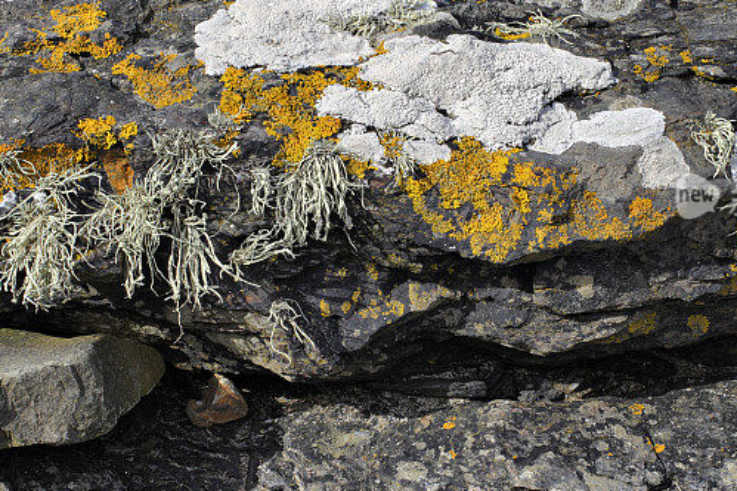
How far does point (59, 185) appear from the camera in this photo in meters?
4.13

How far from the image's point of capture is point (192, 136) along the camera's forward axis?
4.19 meters

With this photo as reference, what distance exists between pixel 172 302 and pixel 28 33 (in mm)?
1682

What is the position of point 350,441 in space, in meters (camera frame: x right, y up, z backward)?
(-0.09, -1.04, -4.68)

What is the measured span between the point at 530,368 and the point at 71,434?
2431mm

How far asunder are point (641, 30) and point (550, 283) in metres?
1.54

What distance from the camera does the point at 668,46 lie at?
15.2 feet

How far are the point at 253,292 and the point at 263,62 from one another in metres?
1.19

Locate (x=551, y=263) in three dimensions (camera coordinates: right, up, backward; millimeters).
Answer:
(942, -94, -4404)

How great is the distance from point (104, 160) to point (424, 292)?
1.71 meters

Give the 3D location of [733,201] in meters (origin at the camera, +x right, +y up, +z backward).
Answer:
(1.82, 0.22, -4.21)

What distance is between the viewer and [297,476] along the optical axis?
4633mm

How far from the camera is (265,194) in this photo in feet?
13.6

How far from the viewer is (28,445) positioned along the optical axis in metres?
4.41

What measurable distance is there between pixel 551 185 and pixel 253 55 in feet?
5.56

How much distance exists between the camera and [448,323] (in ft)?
14.8

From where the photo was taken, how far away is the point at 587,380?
488 centimetres

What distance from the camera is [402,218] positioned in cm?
421
